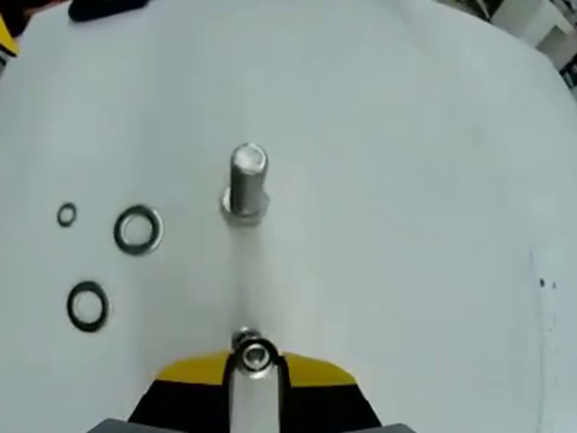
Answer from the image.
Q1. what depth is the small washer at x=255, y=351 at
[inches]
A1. 5

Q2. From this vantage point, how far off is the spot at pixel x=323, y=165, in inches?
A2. 9

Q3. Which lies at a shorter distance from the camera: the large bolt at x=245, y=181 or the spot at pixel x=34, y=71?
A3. large bolt at x=245, y=181

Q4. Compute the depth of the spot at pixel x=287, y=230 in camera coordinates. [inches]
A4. 8

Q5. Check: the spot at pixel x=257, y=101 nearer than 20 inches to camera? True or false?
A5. true

